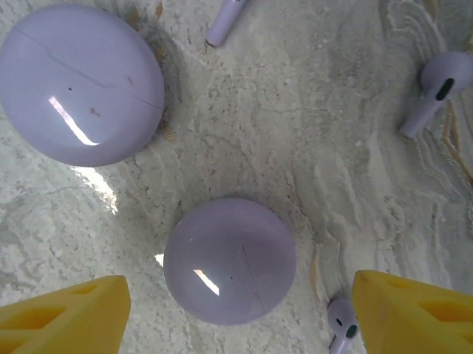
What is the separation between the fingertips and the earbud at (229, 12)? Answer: 3.5 in
